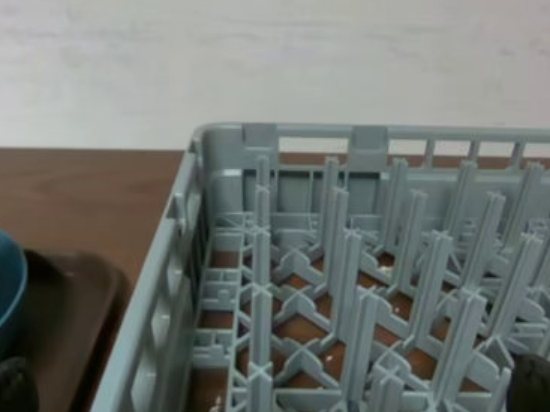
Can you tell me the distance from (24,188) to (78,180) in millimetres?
56

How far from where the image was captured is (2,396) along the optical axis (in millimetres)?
80

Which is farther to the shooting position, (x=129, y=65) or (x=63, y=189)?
(x=129, y=65)

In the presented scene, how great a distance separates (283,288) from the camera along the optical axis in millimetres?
357

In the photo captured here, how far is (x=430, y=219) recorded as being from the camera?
442 millimetres

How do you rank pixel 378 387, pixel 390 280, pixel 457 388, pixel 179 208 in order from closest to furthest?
pixel 378 387
pixel 457 388
pixel 179 208
pixel 390 280

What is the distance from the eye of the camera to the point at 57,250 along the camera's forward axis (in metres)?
0.404

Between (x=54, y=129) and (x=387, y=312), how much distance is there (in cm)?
47.1

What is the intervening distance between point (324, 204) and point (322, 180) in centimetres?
2.7

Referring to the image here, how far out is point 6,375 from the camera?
8.4 centimetres

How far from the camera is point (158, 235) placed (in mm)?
262

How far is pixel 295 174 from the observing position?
43.1cm

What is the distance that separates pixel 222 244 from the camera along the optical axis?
417mm

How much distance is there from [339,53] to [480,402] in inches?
16.06

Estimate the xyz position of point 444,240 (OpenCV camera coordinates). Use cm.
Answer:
(10.3, 2.1, 29.9)

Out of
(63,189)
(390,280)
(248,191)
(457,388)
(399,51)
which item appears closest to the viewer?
(457,388)

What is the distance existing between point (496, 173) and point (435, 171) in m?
0.051

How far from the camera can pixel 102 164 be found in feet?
1.887

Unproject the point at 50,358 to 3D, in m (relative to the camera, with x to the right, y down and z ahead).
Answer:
(-0.147, 0.100, 0.309)

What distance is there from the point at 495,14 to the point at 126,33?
0.409 meters

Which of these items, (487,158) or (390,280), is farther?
(487,158)

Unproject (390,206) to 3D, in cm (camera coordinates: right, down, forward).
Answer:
(9.9, 0.0, 42.0)

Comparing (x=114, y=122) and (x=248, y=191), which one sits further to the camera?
(x=114, y=122)
